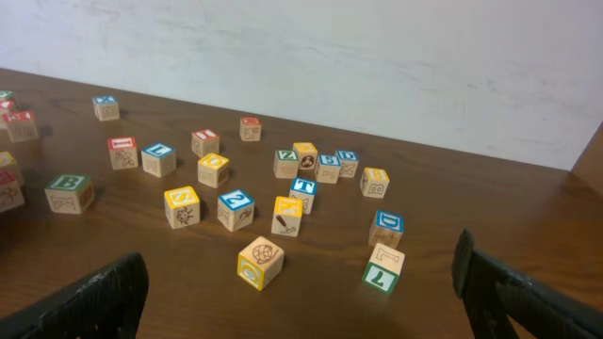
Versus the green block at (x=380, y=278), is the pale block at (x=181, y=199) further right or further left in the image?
left
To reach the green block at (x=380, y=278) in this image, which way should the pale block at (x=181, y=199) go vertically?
down
